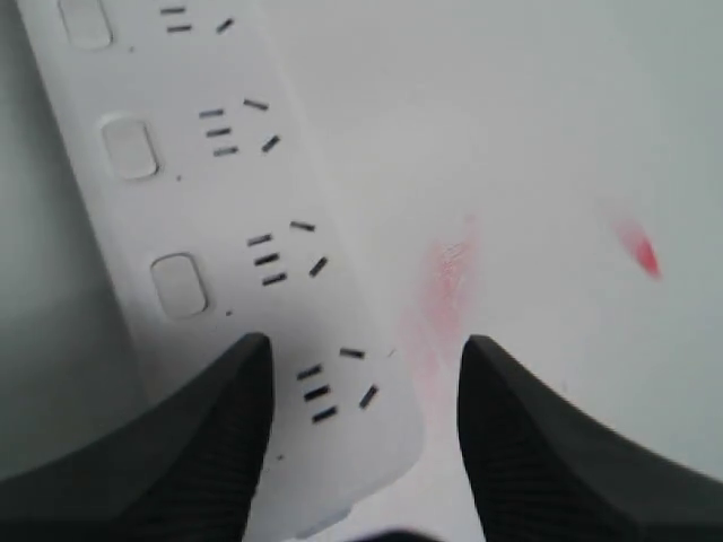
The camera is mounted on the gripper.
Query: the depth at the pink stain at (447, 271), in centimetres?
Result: Roughly 22.5 centimetres.
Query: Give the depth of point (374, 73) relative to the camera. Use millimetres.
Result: About 235 millimetres.
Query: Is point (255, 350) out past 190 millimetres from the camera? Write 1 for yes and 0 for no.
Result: 0
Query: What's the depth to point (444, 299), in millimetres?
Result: Around 222 millimetres.
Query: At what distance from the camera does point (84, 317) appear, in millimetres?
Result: Looks like 172 millimetres.
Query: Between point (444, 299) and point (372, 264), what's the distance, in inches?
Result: 1.3 inches or so.
